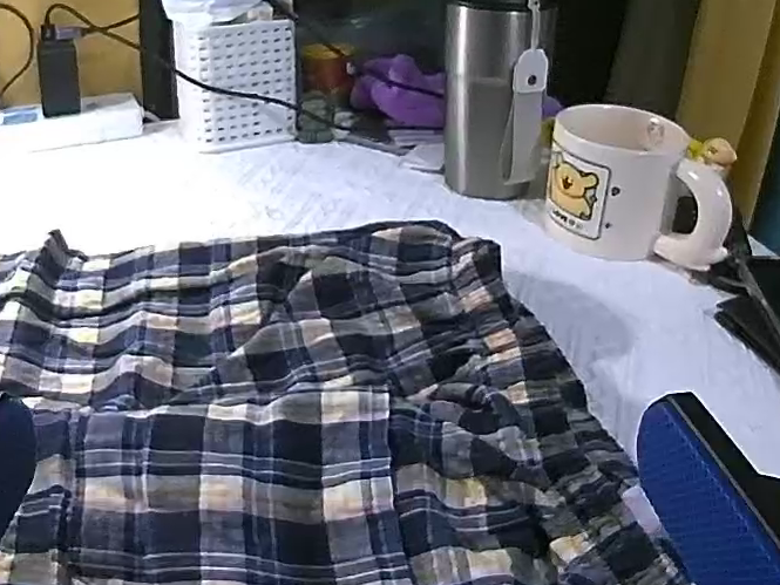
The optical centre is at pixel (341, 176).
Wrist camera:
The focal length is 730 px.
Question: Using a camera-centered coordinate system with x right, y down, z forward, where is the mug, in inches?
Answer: (7.2, -0.8, 17.3)

